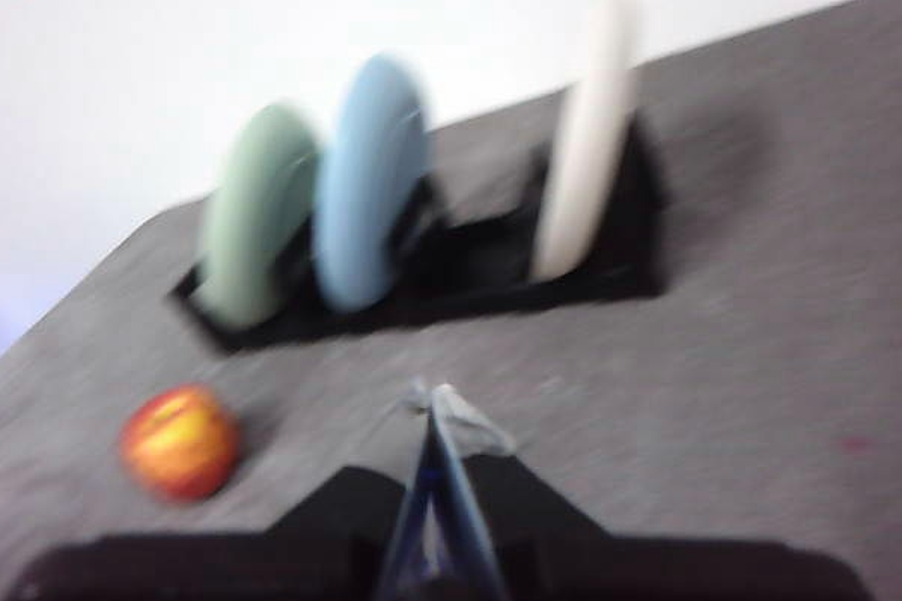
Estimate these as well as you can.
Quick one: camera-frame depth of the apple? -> 17.4 inches
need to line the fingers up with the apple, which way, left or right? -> left
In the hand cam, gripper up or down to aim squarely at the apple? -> down
